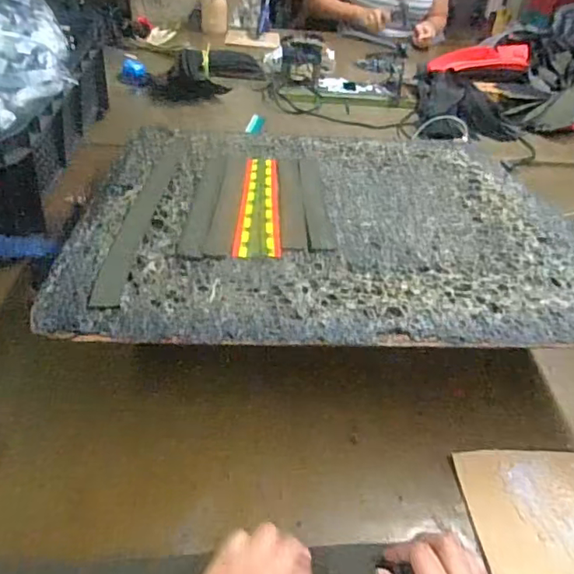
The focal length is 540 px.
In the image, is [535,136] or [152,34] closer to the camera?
[535,136]

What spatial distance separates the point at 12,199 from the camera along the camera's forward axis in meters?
0.686

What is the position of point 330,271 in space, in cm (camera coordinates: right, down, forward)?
(4.2, -1.8, 53.6)

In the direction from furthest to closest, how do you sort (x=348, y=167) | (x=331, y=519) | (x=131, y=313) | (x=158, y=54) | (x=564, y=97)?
1. (x=158, y=54)
2. (x=564, y=97)
3. (x=348, y=167)
4. (x=331, y=519)
5. (x=131, y=313)

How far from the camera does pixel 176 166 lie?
743 mm

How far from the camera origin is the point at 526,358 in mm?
682

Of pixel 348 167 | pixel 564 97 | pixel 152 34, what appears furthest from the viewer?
pixel 152 34

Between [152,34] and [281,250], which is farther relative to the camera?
[152,34]

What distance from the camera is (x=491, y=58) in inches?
57.62

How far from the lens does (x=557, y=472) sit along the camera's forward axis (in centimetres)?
57.6

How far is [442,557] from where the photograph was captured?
45.1cm

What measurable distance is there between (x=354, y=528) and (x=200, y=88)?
1.041 metres

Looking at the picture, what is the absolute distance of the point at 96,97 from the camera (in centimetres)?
101.2

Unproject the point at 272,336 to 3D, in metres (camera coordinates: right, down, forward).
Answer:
(-0.013, 0.039, 0.461)

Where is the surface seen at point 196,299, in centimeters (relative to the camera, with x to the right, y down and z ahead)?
(-8.4, 0.9, 49.3)

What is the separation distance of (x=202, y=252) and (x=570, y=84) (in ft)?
3.540

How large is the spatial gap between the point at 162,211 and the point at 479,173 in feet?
1.521

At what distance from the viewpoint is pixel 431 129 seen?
1.157 metres

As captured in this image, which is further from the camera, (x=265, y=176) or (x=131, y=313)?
(x=265, y=176)

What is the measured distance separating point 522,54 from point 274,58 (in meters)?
0.734

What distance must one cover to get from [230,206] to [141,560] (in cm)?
36.9

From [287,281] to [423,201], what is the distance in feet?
0.875

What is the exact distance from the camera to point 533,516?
1.778 ft
